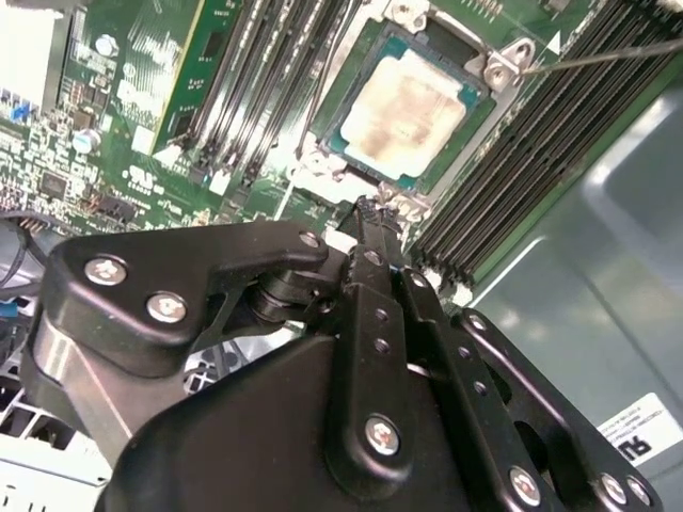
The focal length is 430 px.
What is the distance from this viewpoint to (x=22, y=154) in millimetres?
199

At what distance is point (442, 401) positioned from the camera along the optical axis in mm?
84

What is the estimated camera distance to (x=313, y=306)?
11.4 centimetres

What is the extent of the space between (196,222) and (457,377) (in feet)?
0.56

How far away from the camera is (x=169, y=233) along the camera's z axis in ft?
0.28

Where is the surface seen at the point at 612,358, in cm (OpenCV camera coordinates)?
(9.8, 3.8, 15.1)

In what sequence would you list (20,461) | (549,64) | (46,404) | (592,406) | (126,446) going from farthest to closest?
(20,461) > (549,64) > (592,406) > (46,404) > (126,446)

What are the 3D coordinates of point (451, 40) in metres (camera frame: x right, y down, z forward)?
(0.045, -0.085, 0.167)

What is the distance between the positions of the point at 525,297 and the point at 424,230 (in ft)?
0.19

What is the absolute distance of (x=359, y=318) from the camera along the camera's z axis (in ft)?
0.29

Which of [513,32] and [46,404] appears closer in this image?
[46,404]

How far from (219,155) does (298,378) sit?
0.14m

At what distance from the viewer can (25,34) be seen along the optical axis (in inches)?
6.40

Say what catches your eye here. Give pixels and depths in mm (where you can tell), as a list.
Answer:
- cpu (411, 105): 176 mm
- locking lever (608, 56)

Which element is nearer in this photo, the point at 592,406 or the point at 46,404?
the point at 46,404

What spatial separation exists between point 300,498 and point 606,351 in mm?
143

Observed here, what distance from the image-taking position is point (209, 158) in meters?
0.19

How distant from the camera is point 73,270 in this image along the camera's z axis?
66mm
